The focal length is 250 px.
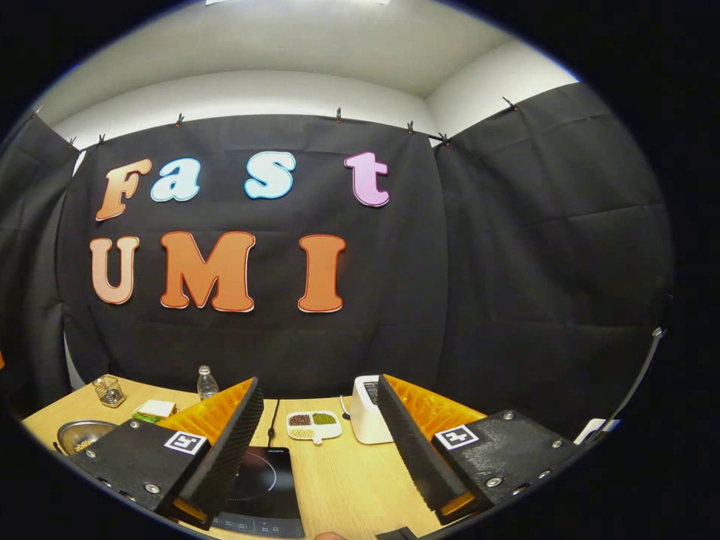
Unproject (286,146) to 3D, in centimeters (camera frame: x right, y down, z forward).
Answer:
(-28.2, -60.0, 85.5)

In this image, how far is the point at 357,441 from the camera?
49.8cm

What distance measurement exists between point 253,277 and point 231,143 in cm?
66.5

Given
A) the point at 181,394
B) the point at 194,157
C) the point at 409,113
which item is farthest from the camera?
the point at 409,113

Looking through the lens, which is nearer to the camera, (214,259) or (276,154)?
(214,259)

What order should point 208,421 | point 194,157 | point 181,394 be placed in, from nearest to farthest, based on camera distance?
point 208,421 < point 181,394 < point 194,157

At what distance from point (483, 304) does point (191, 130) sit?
5.021 feet

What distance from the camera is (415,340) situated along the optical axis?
0.968 m

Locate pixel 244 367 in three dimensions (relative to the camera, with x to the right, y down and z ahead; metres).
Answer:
(-0.406, 0.405, 0.727)

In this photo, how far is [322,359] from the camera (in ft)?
2.732

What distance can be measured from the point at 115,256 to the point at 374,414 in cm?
109.6

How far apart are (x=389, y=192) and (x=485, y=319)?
2.337 feet

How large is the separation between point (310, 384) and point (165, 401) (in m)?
0.570

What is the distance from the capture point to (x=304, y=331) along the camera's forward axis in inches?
32.19

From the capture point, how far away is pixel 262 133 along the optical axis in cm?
82.2

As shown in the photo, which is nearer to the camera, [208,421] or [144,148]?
[208,421]

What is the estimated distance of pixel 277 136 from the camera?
0.846m

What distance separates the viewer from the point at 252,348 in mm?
746

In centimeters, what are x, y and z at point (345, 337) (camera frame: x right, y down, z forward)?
(-4.9, 28.6, 86.8)

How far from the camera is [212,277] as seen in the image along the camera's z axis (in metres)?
0.713

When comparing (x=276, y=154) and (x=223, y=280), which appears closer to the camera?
(x=223, y=280)

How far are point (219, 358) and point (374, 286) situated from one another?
667mm

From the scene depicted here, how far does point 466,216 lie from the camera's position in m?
0.982
